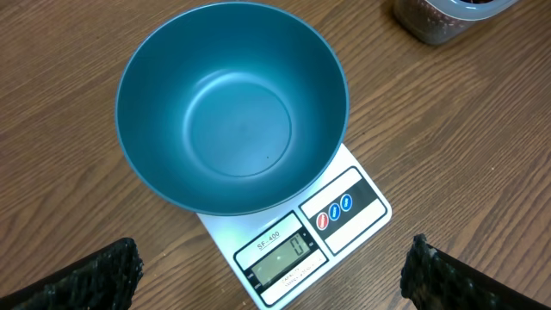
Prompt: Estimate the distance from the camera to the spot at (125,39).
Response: 33.7 centimeters.

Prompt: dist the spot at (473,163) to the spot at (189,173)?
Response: 28.9 centimeters.

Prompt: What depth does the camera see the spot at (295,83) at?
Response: 25.9 centimeters.

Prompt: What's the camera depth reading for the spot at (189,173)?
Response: 24.1 centimeters.

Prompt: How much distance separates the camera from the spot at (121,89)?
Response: 20.0 centimeters.

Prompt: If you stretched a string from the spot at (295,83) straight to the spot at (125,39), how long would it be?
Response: 22.9 centimeters.

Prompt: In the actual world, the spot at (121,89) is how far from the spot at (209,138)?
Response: 8.3 centimeters.

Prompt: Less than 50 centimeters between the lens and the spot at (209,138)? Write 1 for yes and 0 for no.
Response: 1

